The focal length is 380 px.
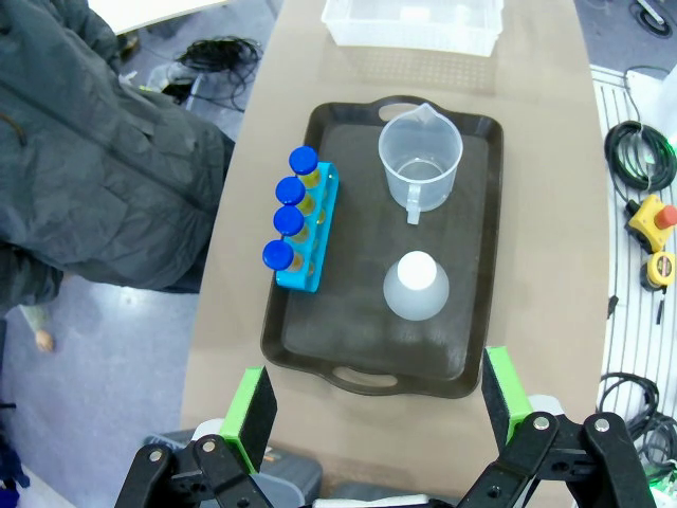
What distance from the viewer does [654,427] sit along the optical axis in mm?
476

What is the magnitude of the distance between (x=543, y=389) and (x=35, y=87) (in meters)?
0.760

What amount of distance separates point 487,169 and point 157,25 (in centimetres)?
250.1

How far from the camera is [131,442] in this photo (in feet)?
4.930

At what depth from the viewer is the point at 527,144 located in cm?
51.3

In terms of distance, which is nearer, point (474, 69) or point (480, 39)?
point (480, 39)

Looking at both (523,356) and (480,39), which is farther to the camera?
(480,39)

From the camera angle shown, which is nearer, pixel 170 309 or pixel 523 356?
pixel 523 356

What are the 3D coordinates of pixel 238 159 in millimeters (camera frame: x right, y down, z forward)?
(-167, -165, 601)

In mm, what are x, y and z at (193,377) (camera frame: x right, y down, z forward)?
(-226, 179, 541)

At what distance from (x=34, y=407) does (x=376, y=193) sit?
96.08 inches

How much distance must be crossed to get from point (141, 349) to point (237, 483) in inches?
70.29

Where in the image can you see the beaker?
(421, 158)

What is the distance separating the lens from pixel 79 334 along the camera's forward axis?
1681 mm

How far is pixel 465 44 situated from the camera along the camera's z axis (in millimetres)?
540

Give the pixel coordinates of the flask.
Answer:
(417, 288)

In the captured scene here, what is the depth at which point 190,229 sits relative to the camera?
0.658m

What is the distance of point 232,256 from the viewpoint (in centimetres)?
56.7

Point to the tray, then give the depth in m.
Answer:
(349, 349), 0.501 m

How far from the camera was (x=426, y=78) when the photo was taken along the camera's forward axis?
0.565 meters
